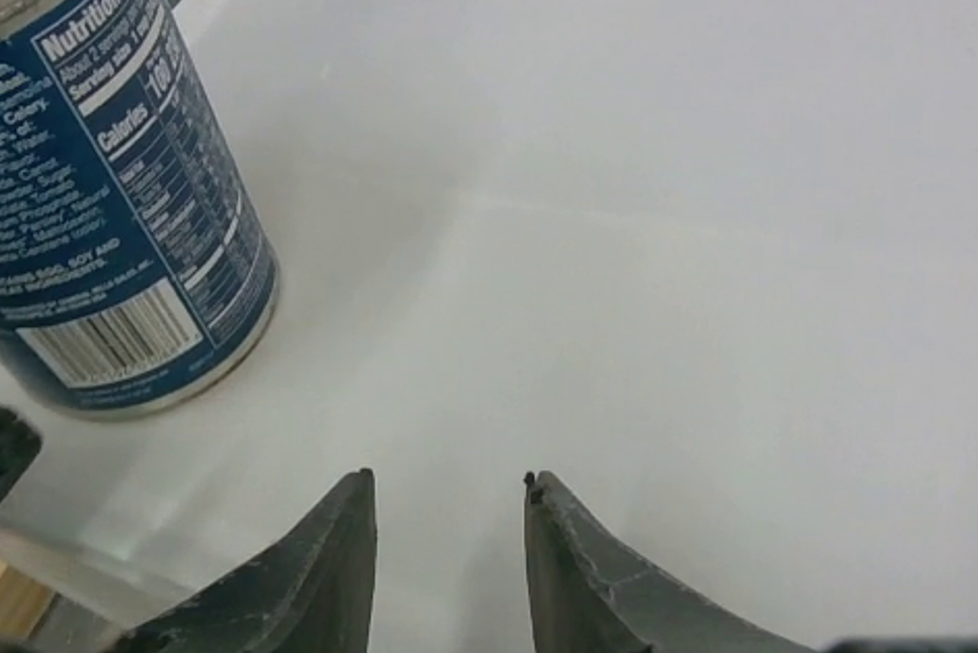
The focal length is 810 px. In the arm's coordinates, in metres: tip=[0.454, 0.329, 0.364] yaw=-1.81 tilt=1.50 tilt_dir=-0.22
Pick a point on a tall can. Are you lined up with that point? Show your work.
Tall can: pixel (5, 108)
Going straight down, the gripper lands at: (478, 581)
Gap right in the image ≈ -0.072 m
Gap up in the image ≈ 0.056 m
Image right, in the arm's axes = (cos(yaw), sin(yaw)) = (cos(-1.81), sin(-1.81)) = (-0.237, -0.972)
Image up, in the arm's axes = (-sin(yaw), cos(yaw)) = (0.972, -0.237)
Move = gap right × image right + gap up × image up = -0.072 × (-0.237, -0.972) + 0.056 × (0.972, -0.237) = (0.071, 0.057) m
New position = tip + move = (0.454, 0.329) + (0.071, 0.057) = (0.525, 0.386) m
Length of the move = √(0.071² + 0.057²) = 0.091 m
Lined up (within 0.02 m)? 0.091 ≥ 0.02, so no
